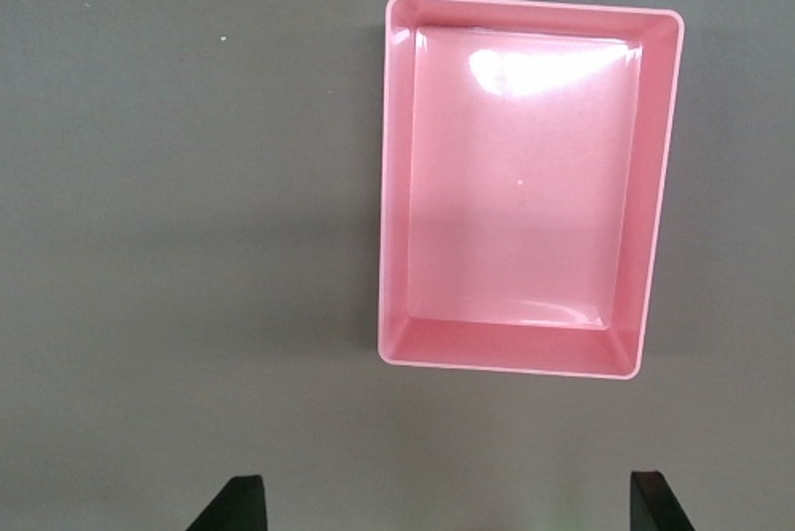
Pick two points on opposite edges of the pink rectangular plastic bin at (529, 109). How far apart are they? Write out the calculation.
Physical size ≈ 32.4 cm
Edges: (512, 371), (536, 3)
Size in the image = √((536 - 512)² + (371 - 3)²) = 369 px
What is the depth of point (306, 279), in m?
0.655
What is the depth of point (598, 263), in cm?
64.3
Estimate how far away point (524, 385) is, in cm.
67.9
